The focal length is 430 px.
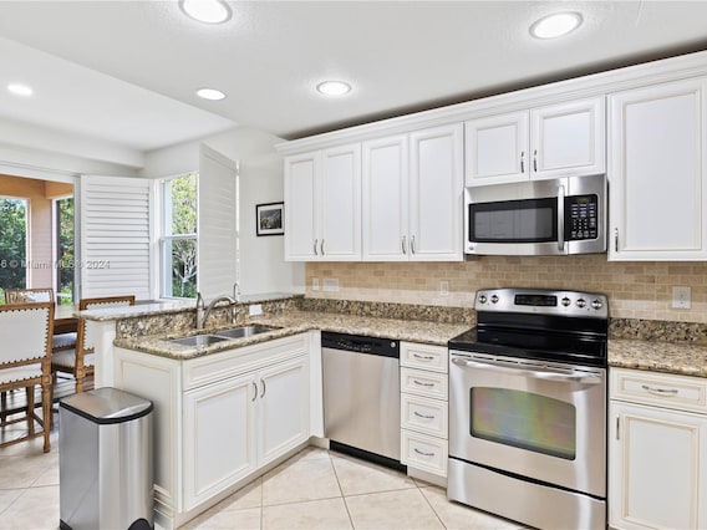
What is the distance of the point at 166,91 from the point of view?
2596mm

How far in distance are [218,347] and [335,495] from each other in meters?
1.09

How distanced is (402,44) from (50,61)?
2.40m

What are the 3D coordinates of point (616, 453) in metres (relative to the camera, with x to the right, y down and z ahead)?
(1.20, 0.86, 1.96)

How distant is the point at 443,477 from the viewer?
2.46 metres

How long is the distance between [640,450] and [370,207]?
2038 millimetres

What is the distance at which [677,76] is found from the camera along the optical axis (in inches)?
81.2

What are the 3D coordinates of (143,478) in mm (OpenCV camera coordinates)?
(-1009, 1027, 2041)

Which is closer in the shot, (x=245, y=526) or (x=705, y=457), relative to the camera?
(x=705, y=457)

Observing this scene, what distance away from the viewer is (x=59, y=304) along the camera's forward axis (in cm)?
465

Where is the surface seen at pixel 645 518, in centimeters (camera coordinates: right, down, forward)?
(129, 112, 191)

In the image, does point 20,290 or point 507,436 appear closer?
point 507,436

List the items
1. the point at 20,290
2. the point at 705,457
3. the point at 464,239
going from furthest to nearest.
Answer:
the point at 20,290 → the point at 464,239 → the point at 705,457

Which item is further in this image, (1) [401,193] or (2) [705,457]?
(1) [401,193]

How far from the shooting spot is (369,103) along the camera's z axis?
2.84 meters

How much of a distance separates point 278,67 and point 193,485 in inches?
86.9

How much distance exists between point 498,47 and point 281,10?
3.50ft

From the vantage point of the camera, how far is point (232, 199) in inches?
154

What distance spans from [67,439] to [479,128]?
278 cm

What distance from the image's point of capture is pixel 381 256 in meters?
3.02

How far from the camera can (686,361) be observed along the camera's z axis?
74.9 inches

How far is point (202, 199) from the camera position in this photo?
11.0 ft

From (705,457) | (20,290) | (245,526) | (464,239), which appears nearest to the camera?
(705,457)
